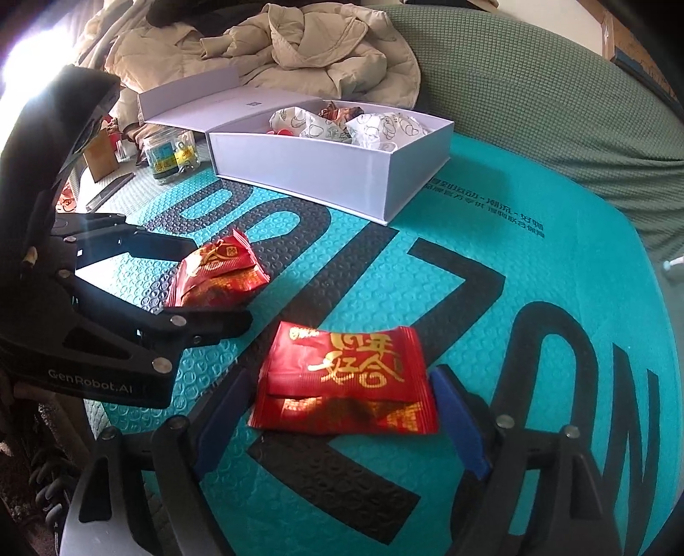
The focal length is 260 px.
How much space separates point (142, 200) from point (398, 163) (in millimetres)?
336

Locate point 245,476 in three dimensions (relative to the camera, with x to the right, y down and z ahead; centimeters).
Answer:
(-4.0, 7.7, 8.8)

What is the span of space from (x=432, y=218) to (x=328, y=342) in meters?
0.15

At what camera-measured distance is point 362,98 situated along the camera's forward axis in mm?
428

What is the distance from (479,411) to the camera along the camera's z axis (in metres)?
0.07

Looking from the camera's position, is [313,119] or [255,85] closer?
[313,119]

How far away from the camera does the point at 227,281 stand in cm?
13.2

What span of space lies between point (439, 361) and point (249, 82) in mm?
605

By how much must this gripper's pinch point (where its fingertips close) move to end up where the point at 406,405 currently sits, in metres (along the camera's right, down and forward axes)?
(0.026, 0.008, -0.031)

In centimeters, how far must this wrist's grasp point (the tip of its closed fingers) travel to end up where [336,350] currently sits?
2.7

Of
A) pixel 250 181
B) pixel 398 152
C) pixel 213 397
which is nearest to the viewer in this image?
pixel 213 397

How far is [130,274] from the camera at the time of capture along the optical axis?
16.9 centimetres

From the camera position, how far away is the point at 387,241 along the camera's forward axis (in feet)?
0.61

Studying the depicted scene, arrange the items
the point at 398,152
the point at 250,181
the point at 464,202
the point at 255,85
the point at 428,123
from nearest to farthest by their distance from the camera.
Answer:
the point at 398,152, the point at 464,202, the point at 250,181, the point at 428,123, the point at 255,85

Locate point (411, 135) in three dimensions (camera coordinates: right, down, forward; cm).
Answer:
(8.5, -18.8, 25.9)

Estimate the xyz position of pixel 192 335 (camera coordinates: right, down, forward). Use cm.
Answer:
(-6.5, 1.7, 10.3)

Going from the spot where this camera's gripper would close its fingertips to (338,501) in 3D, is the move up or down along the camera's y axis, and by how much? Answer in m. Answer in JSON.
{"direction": "down", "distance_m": 0.046}

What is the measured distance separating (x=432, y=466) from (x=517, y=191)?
32.1 centimetres

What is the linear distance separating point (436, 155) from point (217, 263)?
0.25 metres

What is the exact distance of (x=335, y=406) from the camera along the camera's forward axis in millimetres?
98

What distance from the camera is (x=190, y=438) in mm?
62

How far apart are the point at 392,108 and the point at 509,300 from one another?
32.3cm

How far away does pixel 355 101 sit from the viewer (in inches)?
17.05

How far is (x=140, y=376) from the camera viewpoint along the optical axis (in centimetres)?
6.5

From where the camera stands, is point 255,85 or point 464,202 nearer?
point 464,202

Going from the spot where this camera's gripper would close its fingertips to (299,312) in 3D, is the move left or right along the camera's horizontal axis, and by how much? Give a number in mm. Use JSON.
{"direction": "left", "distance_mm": 23}

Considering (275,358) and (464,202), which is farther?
(464,202)
